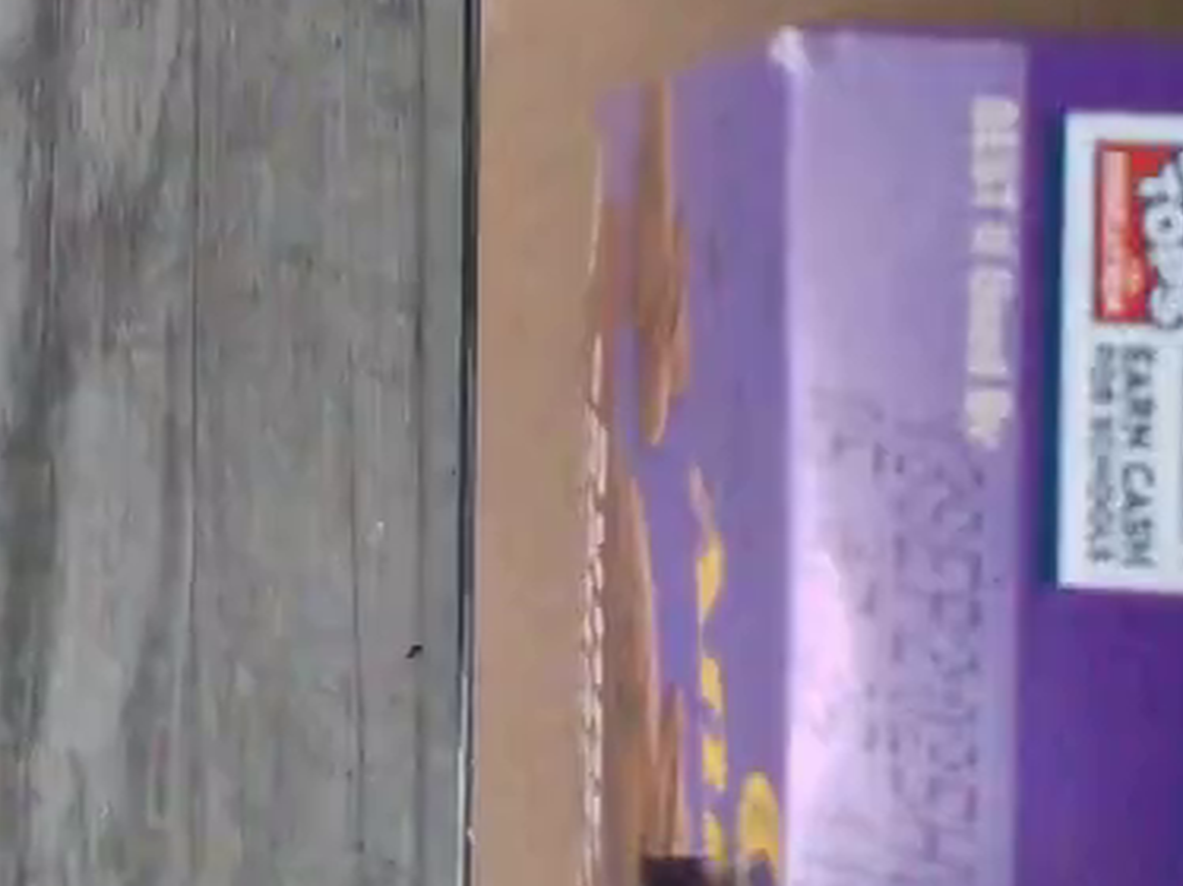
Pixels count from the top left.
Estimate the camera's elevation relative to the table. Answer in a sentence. The camera is at 32.7 cm.
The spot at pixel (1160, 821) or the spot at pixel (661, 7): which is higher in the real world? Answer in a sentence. The spot at pixel (1160, 821) is higher.
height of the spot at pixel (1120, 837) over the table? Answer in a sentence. It's 20.2 cm up.
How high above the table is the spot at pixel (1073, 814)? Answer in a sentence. Its height is 20.2 cm.
